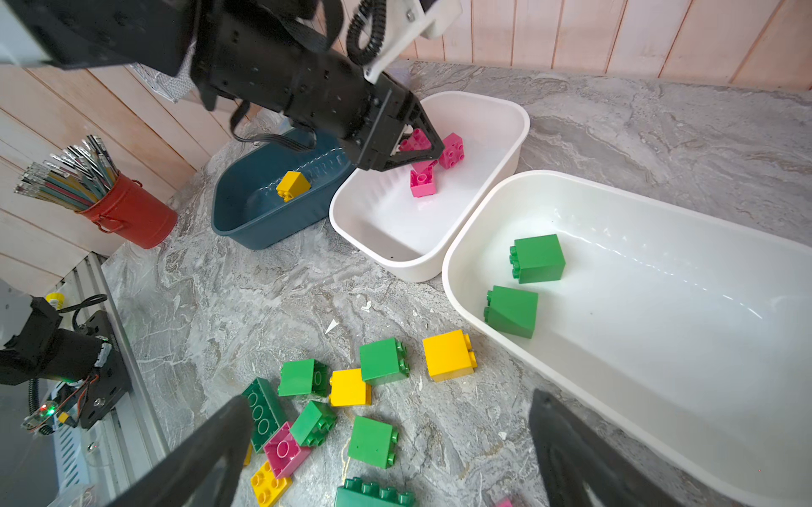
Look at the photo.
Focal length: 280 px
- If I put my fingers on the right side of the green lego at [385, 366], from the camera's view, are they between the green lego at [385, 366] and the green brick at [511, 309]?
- yes
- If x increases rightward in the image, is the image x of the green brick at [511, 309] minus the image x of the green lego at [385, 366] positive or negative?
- positive
